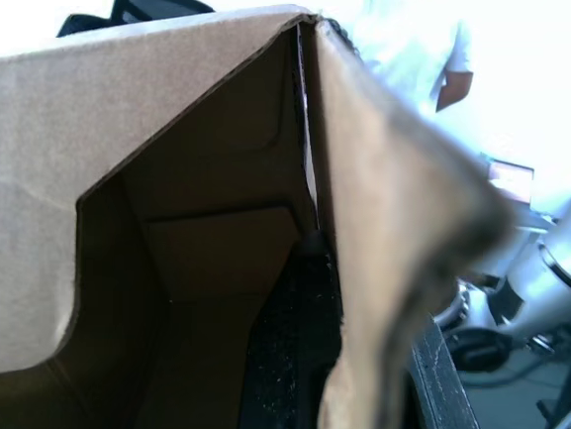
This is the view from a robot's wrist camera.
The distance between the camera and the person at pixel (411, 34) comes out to 110.7 cm.
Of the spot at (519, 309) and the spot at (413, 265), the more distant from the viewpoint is the spot at (519, 309).
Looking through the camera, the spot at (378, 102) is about 6.1 cm away.
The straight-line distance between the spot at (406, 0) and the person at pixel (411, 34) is 9.6 cm.
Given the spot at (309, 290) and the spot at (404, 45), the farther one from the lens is the spot at (404, 45).
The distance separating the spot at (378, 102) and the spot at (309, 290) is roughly 3.4 cm.
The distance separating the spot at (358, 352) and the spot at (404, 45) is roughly 121.5 cm.
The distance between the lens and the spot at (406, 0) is 109.9 cm.
